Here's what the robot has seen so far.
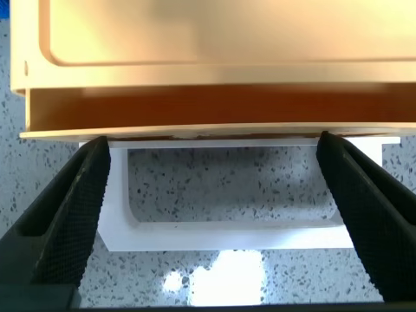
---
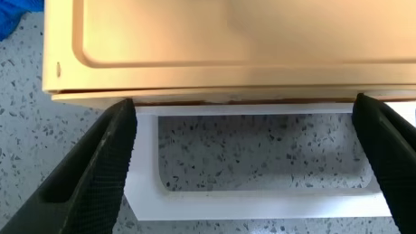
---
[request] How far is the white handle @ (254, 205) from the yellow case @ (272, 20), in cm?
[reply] about 8.7 centimeters
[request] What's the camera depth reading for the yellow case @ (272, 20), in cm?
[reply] about 11.5 centimeters
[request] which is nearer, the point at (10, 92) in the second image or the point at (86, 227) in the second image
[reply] the point at (86, 227) in the second image
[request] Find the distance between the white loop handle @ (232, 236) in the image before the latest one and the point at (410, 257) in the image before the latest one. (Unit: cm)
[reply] about 8.6 centimeters
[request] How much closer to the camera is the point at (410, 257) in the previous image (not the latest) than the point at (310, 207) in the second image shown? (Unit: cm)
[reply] 7.1 centimeters
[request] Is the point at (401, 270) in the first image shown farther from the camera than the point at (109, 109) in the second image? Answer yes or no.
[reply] no
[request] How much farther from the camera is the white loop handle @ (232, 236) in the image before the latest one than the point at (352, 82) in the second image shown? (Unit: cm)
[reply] 4.0 centimeters
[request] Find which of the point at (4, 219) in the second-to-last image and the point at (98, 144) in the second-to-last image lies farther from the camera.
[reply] the point at (4, 219) in the second-to-last image
